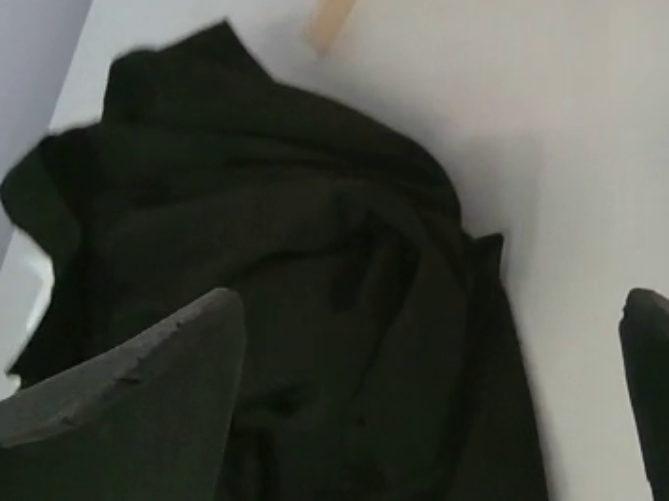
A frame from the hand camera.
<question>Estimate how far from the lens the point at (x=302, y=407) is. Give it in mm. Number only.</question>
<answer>383</answer>
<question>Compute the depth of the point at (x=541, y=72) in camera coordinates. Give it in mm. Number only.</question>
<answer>432</answer>
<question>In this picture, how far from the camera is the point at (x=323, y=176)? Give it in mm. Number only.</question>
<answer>404</answer>
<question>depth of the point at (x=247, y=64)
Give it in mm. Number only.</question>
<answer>539</answer>
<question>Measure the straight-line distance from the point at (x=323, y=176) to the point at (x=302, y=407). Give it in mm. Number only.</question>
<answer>122</answer>
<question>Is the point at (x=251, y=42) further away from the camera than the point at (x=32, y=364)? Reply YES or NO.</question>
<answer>YES.</answer>
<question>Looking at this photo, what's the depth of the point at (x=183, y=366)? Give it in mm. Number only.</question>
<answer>119</answer>
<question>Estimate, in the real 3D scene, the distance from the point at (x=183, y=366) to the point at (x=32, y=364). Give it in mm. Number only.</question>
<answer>502</answer>
